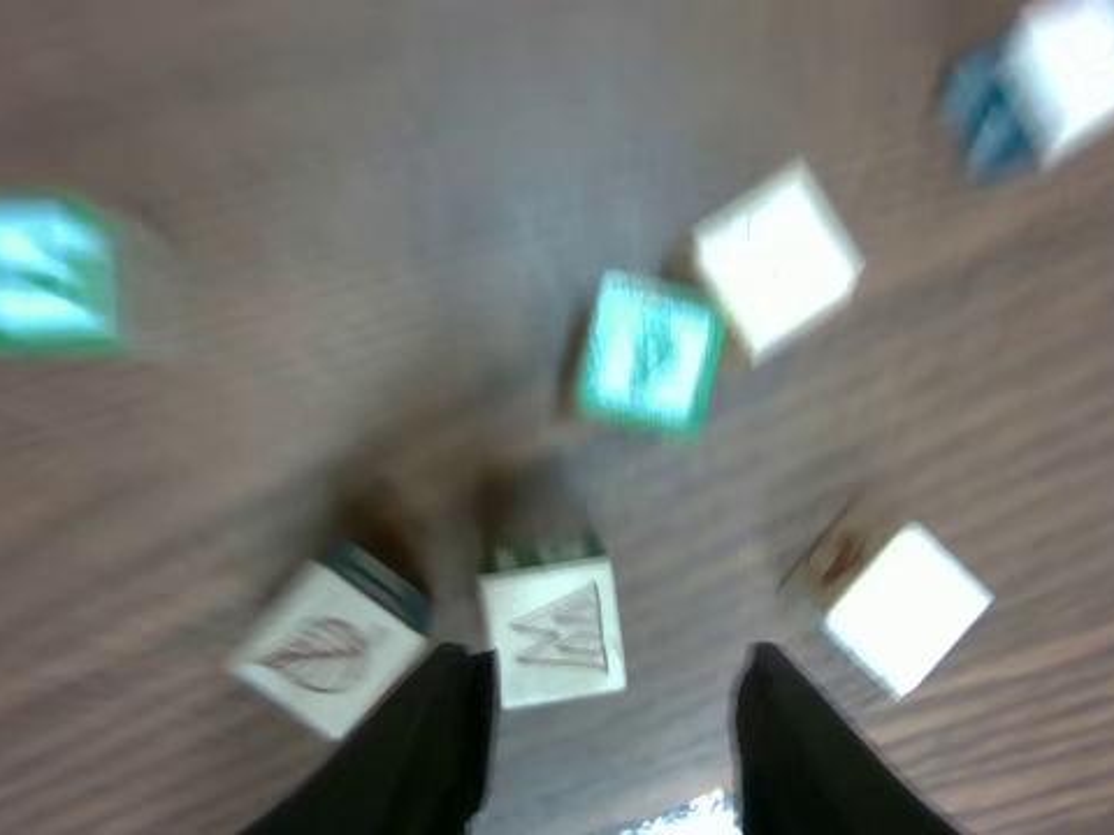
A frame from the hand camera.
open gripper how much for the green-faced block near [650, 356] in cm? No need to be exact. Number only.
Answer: 3
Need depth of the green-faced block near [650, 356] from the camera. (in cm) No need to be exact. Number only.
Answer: 17
